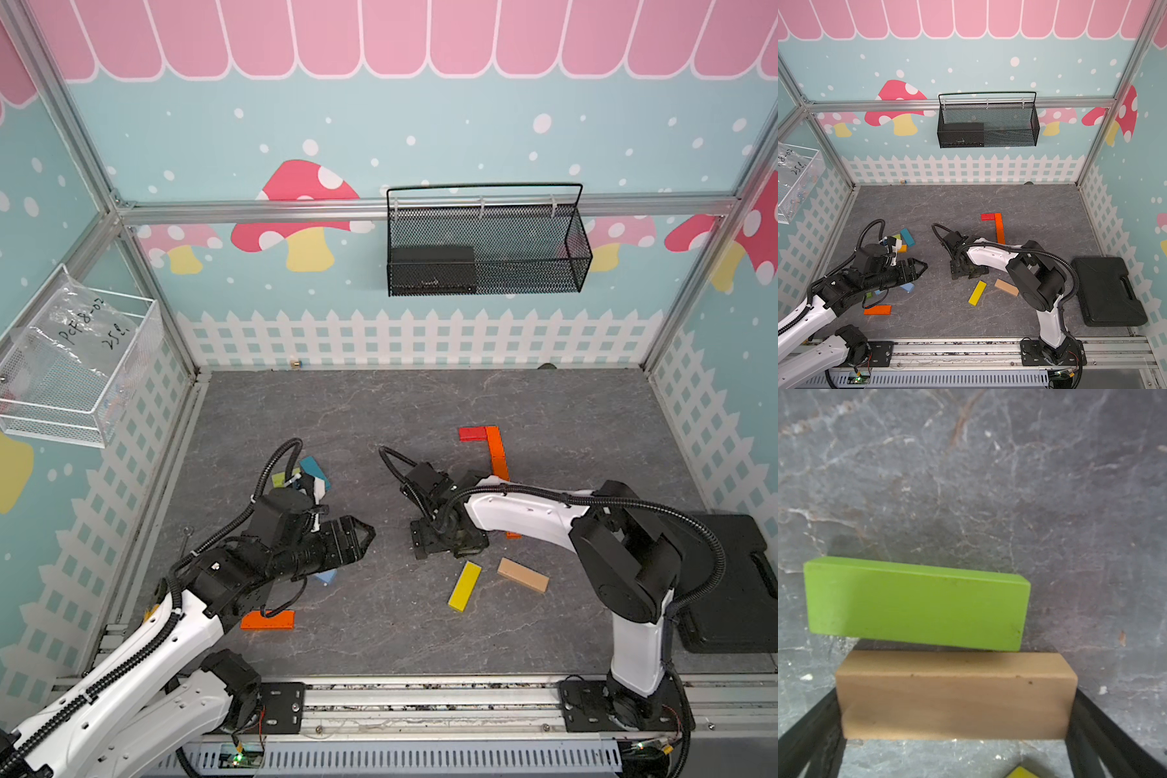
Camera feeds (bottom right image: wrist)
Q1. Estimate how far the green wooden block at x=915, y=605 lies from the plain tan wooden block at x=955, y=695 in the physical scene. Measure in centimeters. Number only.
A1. 3.7

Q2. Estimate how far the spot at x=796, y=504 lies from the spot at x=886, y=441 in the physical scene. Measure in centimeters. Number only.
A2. 4.0

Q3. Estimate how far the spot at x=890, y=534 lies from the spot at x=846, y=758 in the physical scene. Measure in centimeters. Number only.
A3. 11.2

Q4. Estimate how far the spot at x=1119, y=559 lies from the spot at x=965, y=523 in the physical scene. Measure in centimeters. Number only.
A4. 6.4

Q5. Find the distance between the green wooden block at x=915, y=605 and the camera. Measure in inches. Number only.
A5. 3.0

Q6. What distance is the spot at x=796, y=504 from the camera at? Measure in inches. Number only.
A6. 3.0

